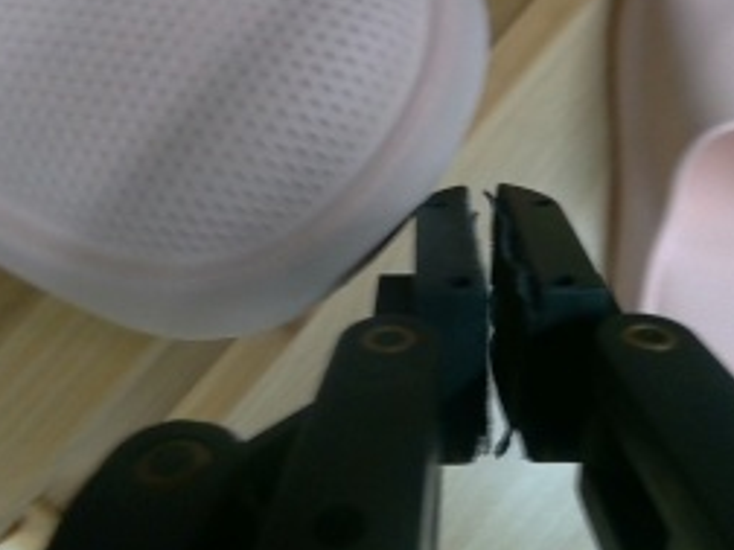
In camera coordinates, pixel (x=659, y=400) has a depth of 6 cm.
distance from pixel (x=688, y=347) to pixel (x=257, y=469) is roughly 5 cm
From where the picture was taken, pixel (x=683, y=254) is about 27 cm away.
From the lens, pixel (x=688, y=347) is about 7 cm away.
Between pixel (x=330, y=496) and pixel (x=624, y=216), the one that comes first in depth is pixel (x=330, y=496).
